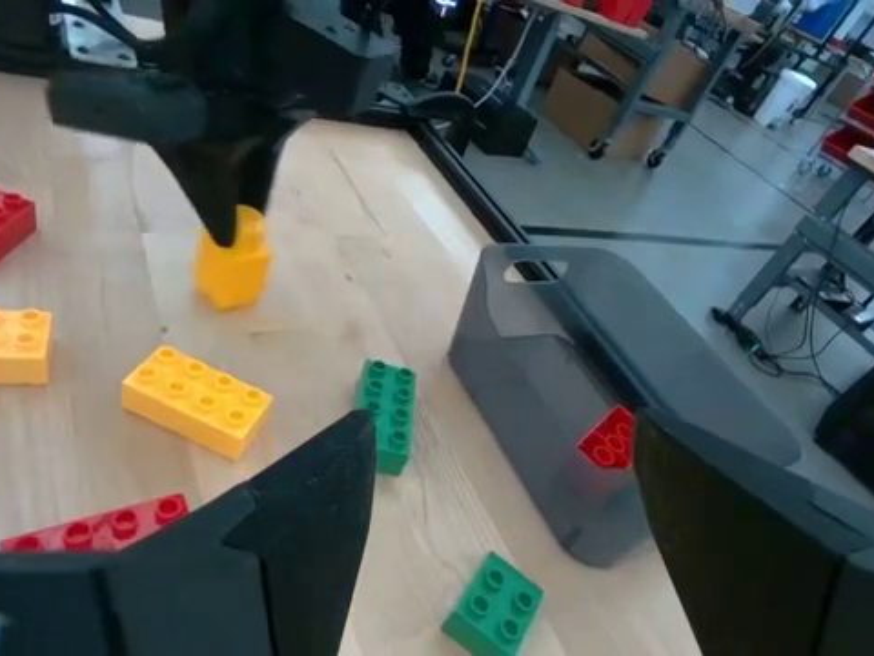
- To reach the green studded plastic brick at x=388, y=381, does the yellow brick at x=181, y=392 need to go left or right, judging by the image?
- right
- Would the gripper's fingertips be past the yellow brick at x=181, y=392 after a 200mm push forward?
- yes
